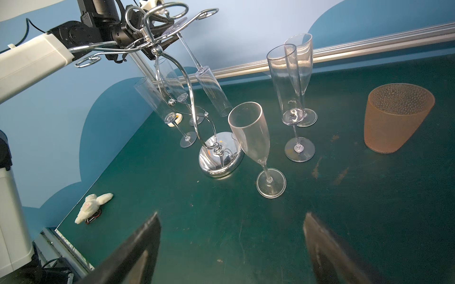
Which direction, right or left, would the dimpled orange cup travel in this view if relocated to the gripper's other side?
Left
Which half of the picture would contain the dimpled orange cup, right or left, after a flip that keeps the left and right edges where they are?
Right
